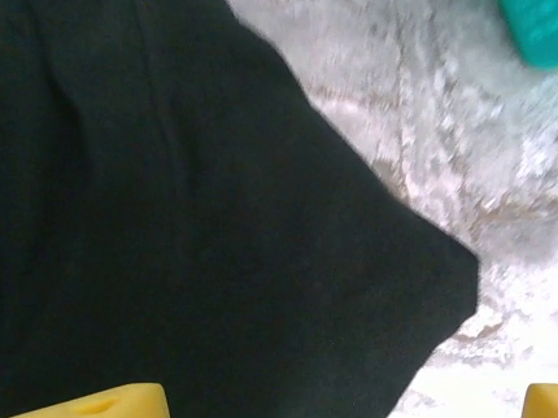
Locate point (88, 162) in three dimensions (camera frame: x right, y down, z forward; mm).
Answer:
(-55, -13, 154)

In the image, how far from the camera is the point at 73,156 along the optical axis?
155 millimetres

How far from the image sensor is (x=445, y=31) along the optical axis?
278 mm

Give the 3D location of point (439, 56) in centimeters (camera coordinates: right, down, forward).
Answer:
(8.7, -8.3, 27.1)

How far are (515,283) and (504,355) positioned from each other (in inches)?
1.56

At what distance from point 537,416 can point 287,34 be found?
189 mm

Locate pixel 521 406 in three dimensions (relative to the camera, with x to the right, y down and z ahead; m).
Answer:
(0.122, 0.100, 0.242)

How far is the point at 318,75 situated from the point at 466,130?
3.66 inches

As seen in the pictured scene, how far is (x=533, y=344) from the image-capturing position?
0.839ft

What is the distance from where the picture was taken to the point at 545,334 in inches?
10.30

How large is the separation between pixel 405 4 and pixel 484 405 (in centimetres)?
20.9

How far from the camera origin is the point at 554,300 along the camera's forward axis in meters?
0.271

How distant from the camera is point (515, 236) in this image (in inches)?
10.54

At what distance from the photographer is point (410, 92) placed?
0.255 metres

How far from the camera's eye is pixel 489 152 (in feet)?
0.896

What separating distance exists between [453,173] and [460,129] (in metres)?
0.027

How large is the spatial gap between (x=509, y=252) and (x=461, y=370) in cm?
7.3

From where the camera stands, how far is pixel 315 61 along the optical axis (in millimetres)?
231
